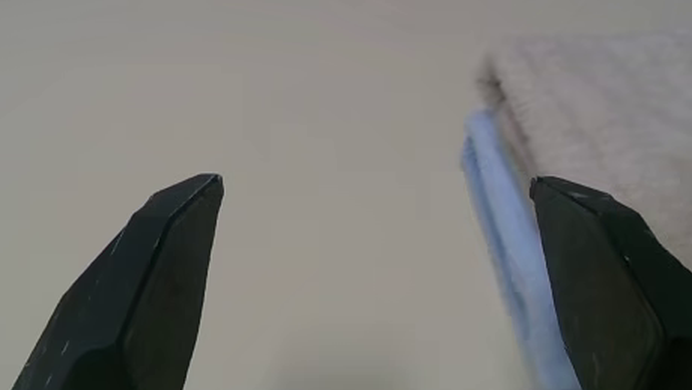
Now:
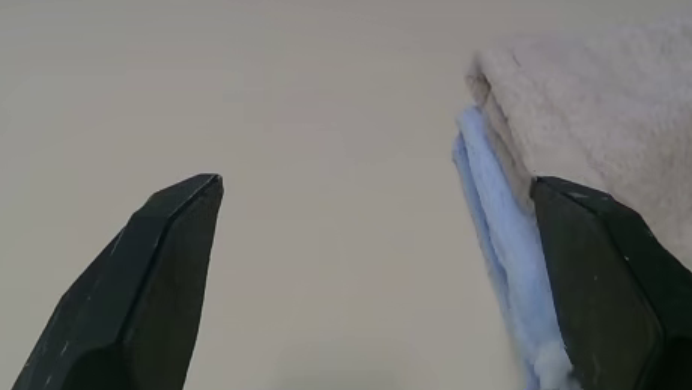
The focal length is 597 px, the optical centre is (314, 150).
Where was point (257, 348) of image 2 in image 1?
[277, 371]
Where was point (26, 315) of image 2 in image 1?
[30, 334]
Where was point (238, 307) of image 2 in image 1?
[254, 324]
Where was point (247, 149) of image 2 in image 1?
[256, 144]
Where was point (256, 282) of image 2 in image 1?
[272, 295]
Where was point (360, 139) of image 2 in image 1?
[375, 131]
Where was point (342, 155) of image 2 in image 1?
[356, 150]
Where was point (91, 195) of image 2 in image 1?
[94, 196]
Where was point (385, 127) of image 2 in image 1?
[401, 118]
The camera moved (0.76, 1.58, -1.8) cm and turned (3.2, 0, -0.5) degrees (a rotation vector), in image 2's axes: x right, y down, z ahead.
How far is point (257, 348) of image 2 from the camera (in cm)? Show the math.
Match in image 1: (277, 371)
Lens distortion: small
With the camera's turn undone = (277, 371) rotated by (-3.2, 0, 0.5) degrees = (274, 409)
Parallax in y = 409 - 348 = 61 px
Pixels from centre = 409 - 150 = 259 px
Depth = (focal length * move down - pixels from centre * move ahead) / parallax = (597 * 1.58 - 259 * (-1.8)) / 61 = (943.26 - (-466.2)) / 61 = 1409.46 / 61 = 23.1 cm
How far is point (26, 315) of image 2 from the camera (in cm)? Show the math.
Match in image 1: (30, 334)
Lens distortion: small
With the camera's turn undone = (30, 334) rotated by (-3.2, 0, 0.5) degrees = (23, 369)
Parallax in y = 369 - 315 = 54 px
Pixels from centre = 369 - 150 = 219 px
Depth = (focal length * move down - pixels from centre * move ahead) / parallax = (597 * 1.58 - 219 * (-1.8)) / 54 = (943.26 - (-394.2)) / 54 = 1337.46 / 54 = 24.8 cm
